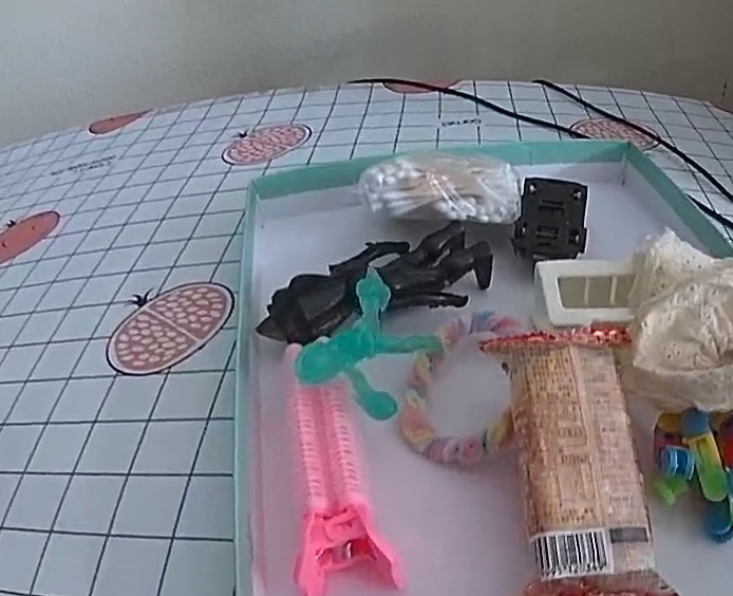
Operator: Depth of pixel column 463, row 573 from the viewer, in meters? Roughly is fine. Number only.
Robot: 0.20
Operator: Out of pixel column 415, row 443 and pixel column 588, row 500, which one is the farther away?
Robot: pixel column 415, row 443
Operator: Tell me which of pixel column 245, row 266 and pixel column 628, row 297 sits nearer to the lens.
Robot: pixel column 628, row 297
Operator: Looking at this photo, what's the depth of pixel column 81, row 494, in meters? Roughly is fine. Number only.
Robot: 0.25
